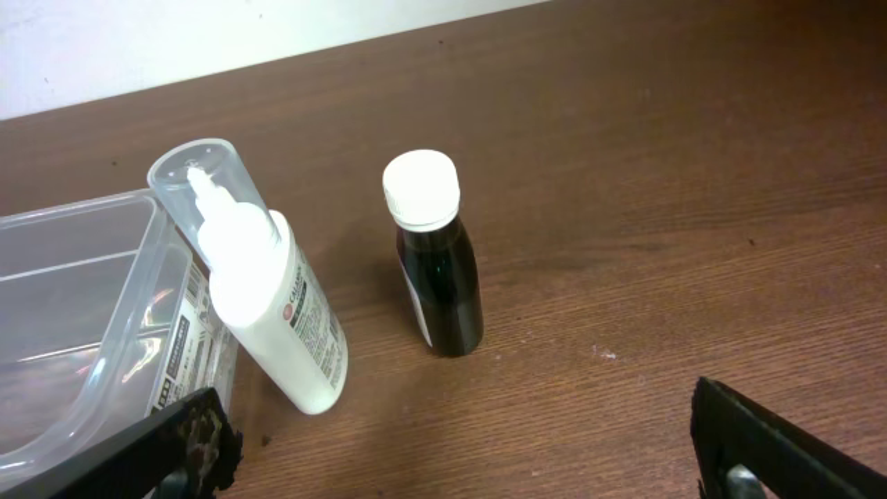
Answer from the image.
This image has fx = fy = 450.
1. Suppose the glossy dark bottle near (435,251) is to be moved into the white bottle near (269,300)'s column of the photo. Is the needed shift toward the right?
no
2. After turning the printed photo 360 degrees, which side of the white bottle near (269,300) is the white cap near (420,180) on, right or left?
right
